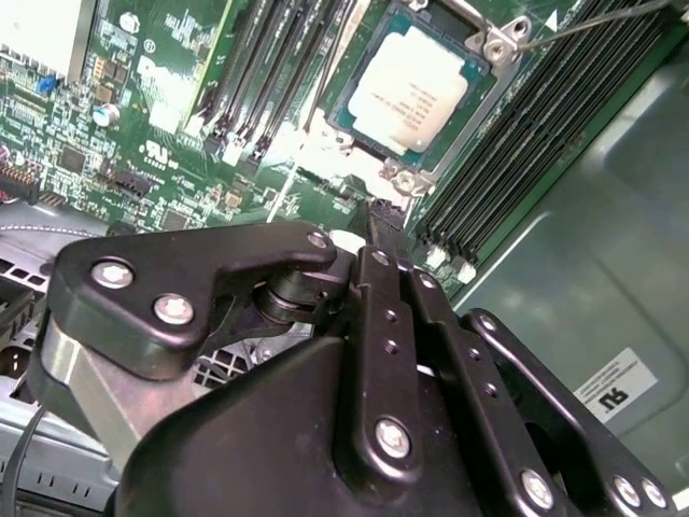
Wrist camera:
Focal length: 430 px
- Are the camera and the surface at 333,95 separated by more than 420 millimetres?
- No
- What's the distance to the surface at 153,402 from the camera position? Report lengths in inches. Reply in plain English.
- Relative to the camera, the surface at 153,402 sits at a depth of 2.6 inches.
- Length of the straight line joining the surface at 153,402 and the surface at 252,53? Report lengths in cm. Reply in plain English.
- The surface at 153,402 and the surface at 252,53 are 16.4 centimetres apart.
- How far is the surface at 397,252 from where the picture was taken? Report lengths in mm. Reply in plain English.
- The camera sees the surface at 397,252 at a depth of 138 millimetres.
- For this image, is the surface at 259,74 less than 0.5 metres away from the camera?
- Yes
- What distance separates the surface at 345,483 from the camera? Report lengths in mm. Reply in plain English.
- The surface at 345,483 lies at roughly 61 millimetres from the camera.
